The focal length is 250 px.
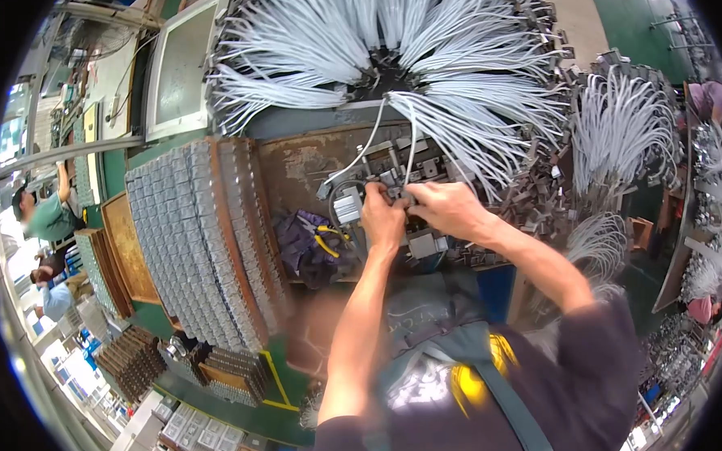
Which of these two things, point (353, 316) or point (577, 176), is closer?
point (353, 316)

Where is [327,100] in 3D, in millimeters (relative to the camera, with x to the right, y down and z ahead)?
(-74, -265, 480)

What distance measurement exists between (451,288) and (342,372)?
0.242 metres

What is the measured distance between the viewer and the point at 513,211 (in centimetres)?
54.3

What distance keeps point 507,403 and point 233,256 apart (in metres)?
0.519

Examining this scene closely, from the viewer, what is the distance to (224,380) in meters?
1.629

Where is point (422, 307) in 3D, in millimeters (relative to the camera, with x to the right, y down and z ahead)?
(105, 145, 412)

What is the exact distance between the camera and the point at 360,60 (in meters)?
0.438

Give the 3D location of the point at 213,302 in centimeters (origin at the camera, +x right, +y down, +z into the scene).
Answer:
(-32.6, 17.2, 46.4)

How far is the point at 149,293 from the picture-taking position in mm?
812

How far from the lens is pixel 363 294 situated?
0.402m

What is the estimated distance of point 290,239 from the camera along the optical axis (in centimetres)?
61.1

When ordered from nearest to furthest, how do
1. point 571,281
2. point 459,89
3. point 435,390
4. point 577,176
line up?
point 435,390
point 571,281
point 459,89
point 577,176

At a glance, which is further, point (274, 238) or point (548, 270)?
point (274, 238)

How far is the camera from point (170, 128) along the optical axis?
0.639 metres

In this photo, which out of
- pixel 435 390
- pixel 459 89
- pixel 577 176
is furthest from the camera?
pixel 577 176

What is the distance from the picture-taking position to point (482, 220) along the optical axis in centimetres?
35.1

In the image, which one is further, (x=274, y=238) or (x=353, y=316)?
(x=274, y=238)

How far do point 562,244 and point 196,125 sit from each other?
3.887ft

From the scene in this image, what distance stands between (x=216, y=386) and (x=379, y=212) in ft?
7.654

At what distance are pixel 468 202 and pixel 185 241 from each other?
1.816ft

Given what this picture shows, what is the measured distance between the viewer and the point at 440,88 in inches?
17.76

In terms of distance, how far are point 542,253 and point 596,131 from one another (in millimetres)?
432
